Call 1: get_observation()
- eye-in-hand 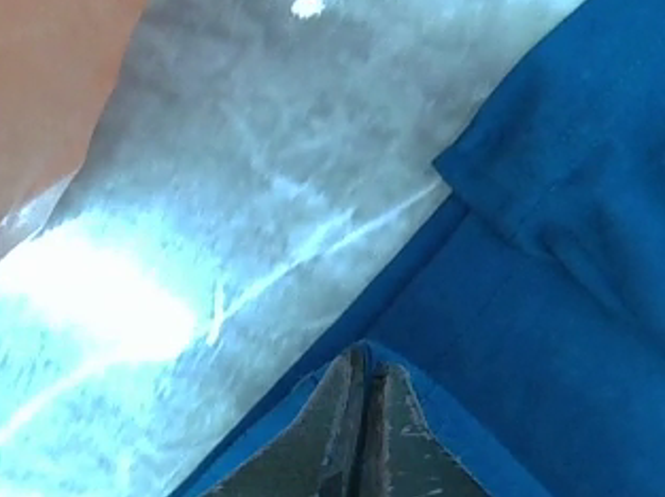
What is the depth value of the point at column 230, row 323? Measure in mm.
The point at column 230, row 323 appears at a camera distance of 207 mm.
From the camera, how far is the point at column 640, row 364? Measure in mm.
Seen from the camera, the point at column 640, row 364 lies at a depth of 204 mm.
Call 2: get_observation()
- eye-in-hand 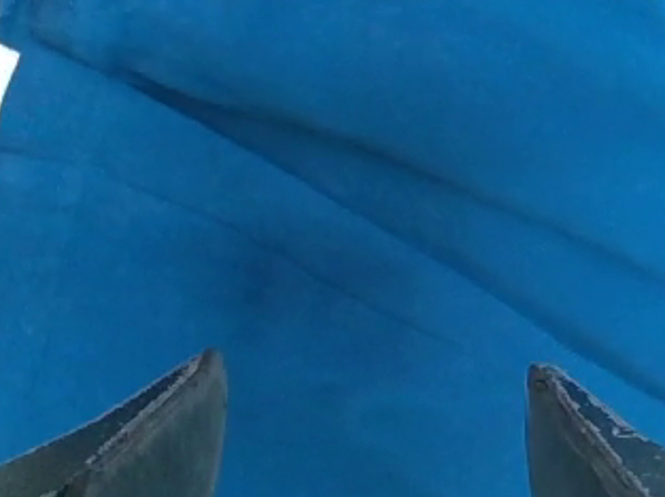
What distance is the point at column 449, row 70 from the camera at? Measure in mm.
The distance from the camera to the point at column 449, row 70 is 235 mm.
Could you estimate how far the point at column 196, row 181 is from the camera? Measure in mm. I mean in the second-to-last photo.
The scene depth at the point at column 196, row 181 is 199 mm.
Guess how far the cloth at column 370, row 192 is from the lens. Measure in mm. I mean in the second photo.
The camera is separated from the cloth at column 370, row 192 by 241 mm.
